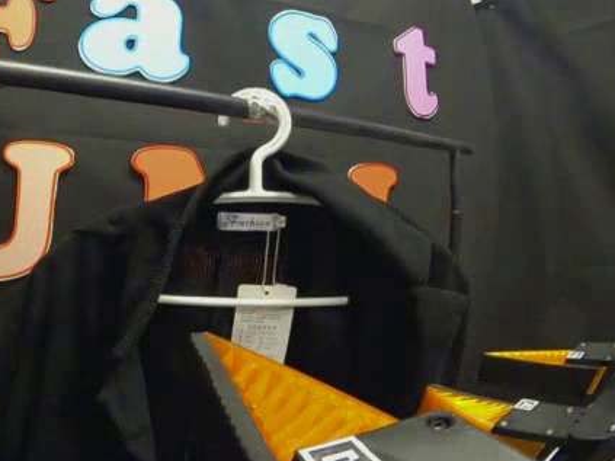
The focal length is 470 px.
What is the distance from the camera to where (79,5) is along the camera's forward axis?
2.526 ft

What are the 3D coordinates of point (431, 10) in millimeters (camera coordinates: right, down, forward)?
(444, -679, 1253)

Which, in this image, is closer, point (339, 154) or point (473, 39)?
point (339, 154)

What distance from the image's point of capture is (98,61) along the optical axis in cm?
78.5

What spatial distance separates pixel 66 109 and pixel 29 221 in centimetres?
24.8

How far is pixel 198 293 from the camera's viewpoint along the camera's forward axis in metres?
0.38

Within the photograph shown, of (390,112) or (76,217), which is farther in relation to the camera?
(390,112)

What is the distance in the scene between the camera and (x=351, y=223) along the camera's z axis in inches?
13.93

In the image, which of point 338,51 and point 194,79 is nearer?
point 194,79

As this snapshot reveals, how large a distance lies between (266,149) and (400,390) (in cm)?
24.2

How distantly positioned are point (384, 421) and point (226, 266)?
0.938ft

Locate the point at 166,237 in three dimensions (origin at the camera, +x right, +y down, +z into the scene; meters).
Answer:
(-0.104, 0.007, 0.335)

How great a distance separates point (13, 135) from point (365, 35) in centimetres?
89.2

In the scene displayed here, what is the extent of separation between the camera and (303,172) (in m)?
0.37

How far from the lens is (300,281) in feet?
1.29

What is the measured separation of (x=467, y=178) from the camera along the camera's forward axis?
1.24m

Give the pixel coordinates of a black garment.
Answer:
(166,389)

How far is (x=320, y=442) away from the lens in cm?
10.4
